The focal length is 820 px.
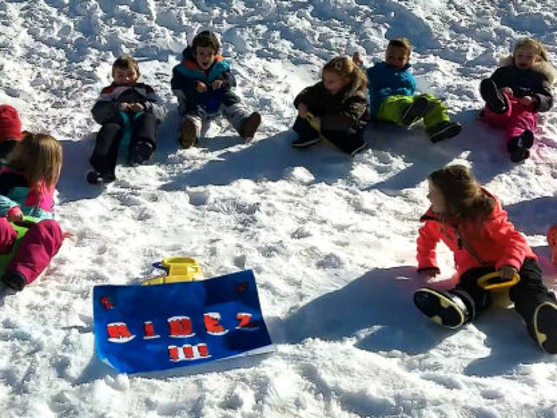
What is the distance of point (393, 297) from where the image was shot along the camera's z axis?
501 centimetres

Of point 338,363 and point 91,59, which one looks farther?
point 91,59

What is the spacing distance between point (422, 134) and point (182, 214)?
2.45 m

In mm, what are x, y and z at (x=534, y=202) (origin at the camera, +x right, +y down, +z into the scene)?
(1967, -49, 6493)

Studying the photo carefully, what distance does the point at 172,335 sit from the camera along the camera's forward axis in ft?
14.9

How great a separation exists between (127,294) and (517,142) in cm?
374

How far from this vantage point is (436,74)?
27.2 feet

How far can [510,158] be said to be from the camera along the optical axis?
7.01 m

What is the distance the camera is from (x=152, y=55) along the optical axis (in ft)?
28.1

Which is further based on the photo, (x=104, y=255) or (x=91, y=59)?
(x=91, y=59)

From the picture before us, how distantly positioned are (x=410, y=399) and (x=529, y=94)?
422 cm

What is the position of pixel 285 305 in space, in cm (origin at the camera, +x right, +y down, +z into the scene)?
(4, 57, 487)

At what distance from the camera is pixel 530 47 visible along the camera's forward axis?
7421mm

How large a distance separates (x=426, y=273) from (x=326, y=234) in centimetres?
82

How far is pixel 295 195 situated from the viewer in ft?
20.7

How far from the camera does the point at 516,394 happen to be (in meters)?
4.09

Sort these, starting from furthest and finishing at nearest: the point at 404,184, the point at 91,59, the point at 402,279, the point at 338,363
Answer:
the point at 91,59
the point at 404,184
the point at 402,279
the point at 338,363

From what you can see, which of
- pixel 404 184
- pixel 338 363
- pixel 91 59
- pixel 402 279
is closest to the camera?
pixel 338 363

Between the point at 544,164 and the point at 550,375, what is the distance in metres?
3.06

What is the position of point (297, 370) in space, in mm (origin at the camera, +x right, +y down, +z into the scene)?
(96, 831, 4234)

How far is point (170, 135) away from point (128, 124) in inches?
21.0

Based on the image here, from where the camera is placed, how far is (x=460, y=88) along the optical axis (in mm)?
8072
